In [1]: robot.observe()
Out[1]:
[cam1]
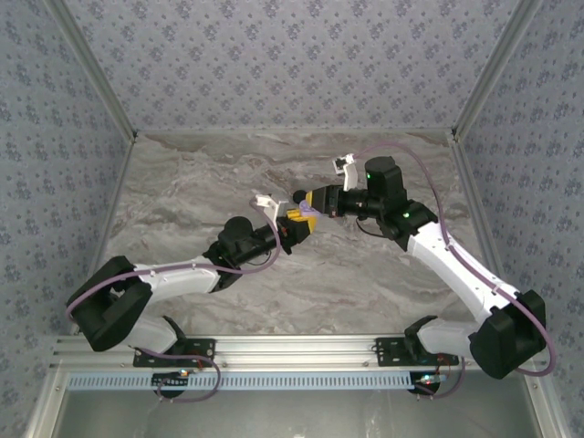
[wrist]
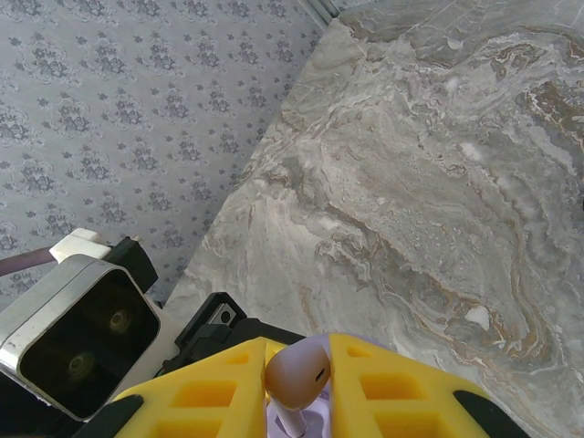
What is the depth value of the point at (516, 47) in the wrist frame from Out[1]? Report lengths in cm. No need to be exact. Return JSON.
{"answer_cm": 40}
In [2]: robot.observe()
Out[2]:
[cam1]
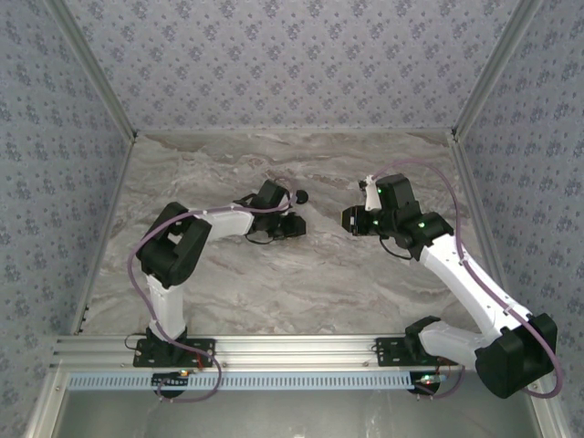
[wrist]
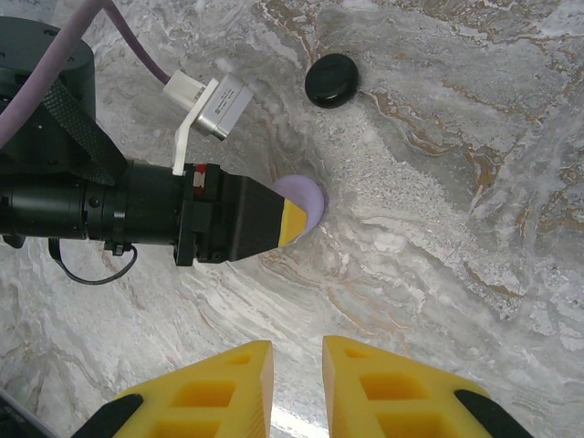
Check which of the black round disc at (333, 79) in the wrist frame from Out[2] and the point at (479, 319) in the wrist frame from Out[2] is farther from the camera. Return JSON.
{"answer": "black round disc at (333, 79) in the wrist frame from Out[2]"}
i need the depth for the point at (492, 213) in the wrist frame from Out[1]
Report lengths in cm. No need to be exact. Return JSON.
{"answer_cm": 34}
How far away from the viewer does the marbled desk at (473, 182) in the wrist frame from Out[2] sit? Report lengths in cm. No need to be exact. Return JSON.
{"answer_cm": 26}
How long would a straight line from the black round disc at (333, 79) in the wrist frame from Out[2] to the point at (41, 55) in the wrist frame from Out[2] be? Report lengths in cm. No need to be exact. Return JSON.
{"answer_cm": 21}
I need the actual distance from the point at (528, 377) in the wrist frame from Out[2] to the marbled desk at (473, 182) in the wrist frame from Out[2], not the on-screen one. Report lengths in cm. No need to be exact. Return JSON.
{"answer_cm": 13}
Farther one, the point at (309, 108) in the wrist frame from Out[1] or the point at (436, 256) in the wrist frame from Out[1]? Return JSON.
{"answer": "point at (309, 108) in the wrist frame from Out[1]"}
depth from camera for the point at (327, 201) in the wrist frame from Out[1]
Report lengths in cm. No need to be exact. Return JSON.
{"answer_cm": 51}
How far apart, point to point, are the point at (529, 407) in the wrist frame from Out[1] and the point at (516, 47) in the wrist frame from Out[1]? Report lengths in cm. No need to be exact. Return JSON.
{"answer_cm": 37}
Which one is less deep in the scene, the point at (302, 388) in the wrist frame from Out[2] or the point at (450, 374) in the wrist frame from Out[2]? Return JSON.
{"answer": "point at (450, 374) in the wrist frame from Out[2]"}
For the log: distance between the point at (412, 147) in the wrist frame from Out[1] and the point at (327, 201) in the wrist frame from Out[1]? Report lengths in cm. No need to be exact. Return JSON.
{"answer_cm": 14}
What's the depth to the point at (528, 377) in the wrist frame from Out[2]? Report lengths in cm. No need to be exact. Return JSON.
{"answer_cm": 22}
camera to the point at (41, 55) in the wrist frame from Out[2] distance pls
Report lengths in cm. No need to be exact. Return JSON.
{"answer_cm": 17}
